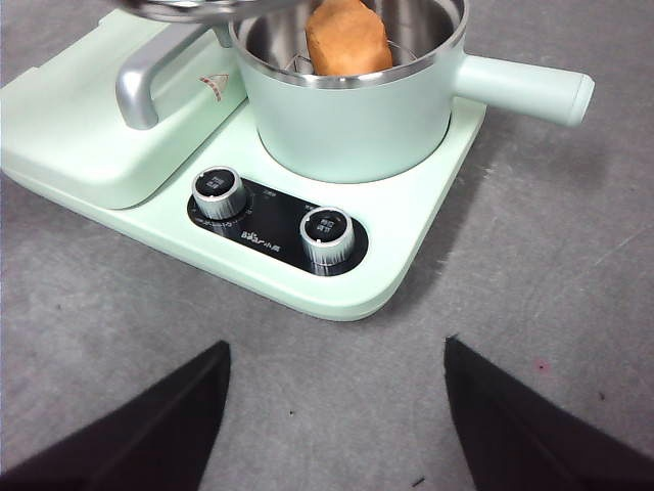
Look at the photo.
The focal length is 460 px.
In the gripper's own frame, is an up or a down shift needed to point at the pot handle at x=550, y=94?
up
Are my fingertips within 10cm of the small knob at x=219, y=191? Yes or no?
no
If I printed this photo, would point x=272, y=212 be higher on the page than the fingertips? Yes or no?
yes
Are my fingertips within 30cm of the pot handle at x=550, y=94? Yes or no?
yes
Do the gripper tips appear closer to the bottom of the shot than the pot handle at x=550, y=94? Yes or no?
yes
